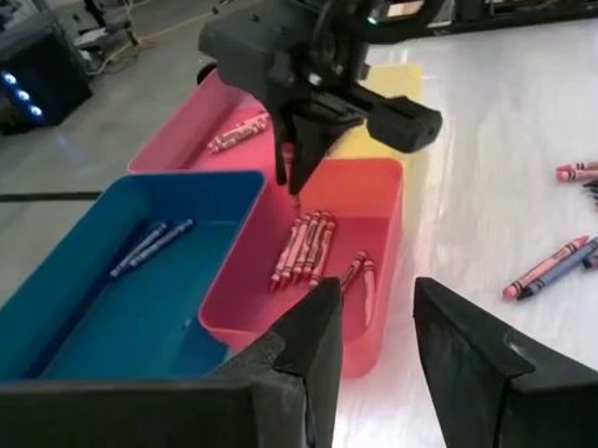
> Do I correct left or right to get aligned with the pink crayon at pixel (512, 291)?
Right.
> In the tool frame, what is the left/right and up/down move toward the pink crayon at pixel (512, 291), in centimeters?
12 cm to the right / 10 cm down.
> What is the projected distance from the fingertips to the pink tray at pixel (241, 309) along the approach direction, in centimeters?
Approx. 20 cm.
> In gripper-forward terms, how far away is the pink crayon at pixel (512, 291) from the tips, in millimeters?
Approx. 182 mm.
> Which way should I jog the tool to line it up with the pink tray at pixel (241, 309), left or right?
Left.
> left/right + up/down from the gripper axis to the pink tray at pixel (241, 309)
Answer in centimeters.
9 cm to the left / 12 cm down.
